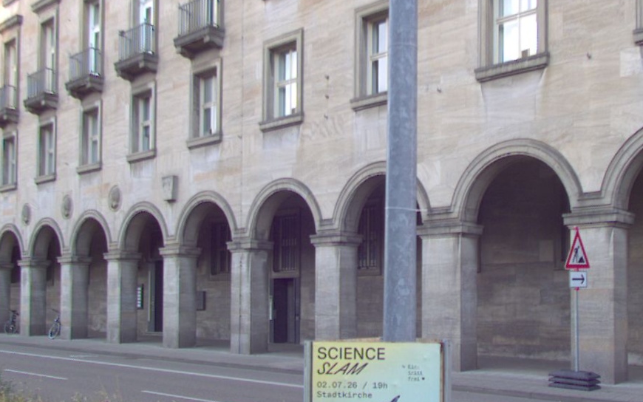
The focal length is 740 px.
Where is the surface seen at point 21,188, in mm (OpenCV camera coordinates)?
(-13012, -464, 33054)

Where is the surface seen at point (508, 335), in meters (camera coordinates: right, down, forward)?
(5.00, 3.51, 19.29)

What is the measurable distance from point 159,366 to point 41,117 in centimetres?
1635

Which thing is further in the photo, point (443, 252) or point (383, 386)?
point (443, 252)

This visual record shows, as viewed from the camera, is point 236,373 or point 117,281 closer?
point 236,373

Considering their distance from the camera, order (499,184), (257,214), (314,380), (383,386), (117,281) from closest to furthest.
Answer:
(383,386) < (314,380) < (499,184) < (257,214) < (117,281)

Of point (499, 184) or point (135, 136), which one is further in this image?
point (135, 136)

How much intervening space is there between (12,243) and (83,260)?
6.97 metres

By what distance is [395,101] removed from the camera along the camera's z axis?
3.67m

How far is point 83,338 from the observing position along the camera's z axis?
29.4m

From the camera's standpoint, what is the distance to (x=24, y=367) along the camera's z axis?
18821 mm

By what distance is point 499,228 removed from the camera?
19.9m

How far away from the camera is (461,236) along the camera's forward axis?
16.6 m

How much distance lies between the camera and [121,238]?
27.0 m

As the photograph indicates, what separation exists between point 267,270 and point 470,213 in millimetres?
7509

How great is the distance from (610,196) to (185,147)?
14413 millimetres

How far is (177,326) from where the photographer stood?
24.1 meters

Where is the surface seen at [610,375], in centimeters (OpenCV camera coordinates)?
(562, 329, 1383)

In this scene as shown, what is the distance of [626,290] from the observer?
1434cm

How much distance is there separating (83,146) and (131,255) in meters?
5.12

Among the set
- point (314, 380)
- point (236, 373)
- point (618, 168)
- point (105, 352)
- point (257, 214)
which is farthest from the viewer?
point (105, 352)

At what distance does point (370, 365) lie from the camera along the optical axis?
60.4ft

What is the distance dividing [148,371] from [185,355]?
389 cm
